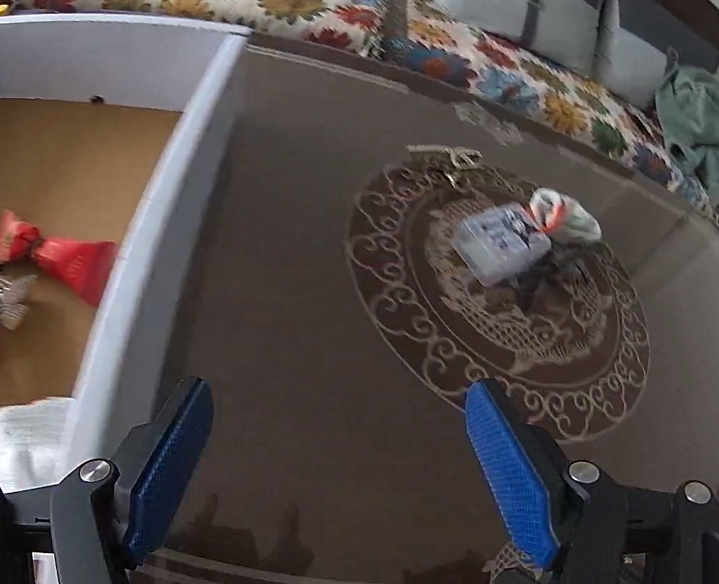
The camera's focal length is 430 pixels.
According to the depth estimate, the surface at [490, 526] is 26.2 cm from the camera.
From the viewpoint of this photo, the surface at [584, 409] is 34.1 cm away.
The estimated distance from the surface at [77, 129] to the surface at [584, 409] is 55.2 cm.
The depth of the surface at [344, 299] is 33.3 cm.
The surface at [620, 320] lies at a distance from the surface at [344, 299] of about 31.9 cm.
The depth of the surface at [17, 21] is 27.3 cm.
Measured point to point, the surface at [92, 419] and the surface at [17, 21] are 43.2 cm apart.
